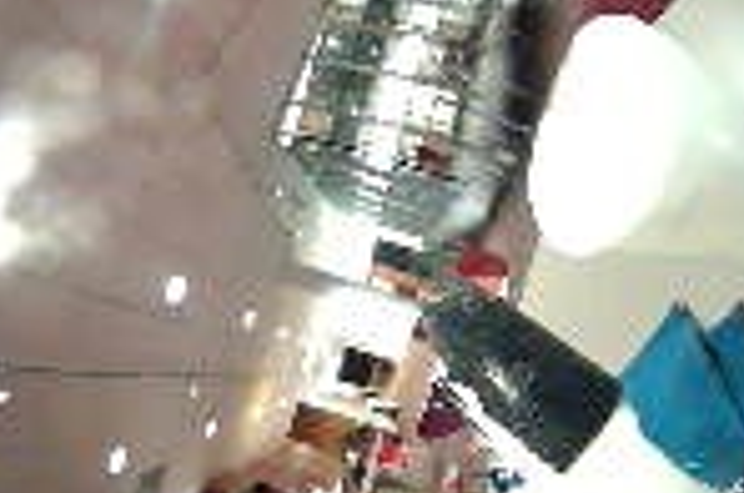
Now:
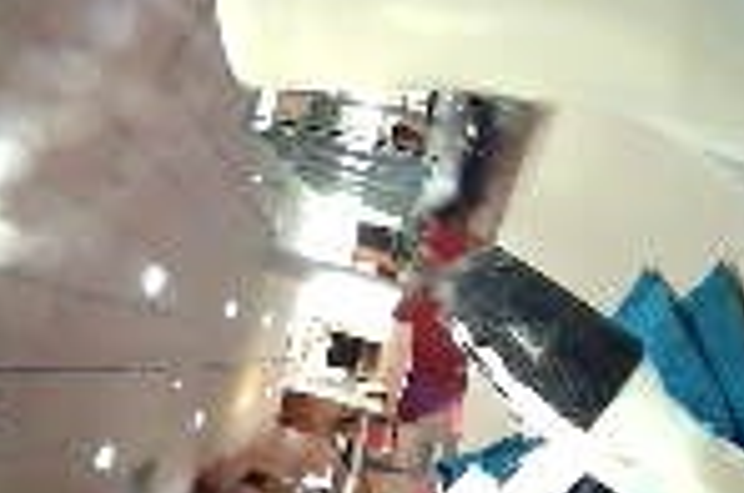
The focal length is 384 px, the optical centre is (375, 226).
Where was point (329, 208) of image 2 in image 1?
[347, 225]
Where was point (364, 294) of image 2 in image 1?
[381, 311]
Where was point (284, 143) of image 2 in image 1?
[306, 158]
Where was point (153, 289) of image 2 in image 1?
[168, 296]
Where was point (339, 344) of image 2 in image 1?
[351, 360]
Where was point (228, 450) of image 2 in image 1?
[237, 460]
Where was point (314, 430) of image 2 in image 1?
[324, 445]
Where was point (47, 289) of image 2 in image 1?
[68, 292]
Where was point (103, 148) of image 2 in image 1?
[125, 155]
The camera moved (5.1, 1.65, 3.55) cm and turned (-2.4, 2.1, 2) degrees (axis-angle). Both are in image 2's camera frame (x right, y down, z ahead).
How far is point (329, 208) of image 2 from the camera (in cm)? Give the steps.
Match in image 1: (347, 225)
Lens distortion: small
Corrected for the turn = (347, 225) rotated by (2.4, -2.1, -2) degrees = (332, 210)
Shift in x = 332 - 329 = 3 px, too small to triangulate
Depth by eye ≈ 582.2 cm
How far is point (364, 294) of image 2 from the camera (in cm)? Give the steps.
Match in image 1: (381, 311)
Lens distortion: small
Corrected for the turn = (381, 311) rotated by (2.4, -2.1, -2) degrees = (370, 294)
Shift in x = 370 - 364 = 6 px, too small to triangulate
Depth by eye ≈ 561.8 cm
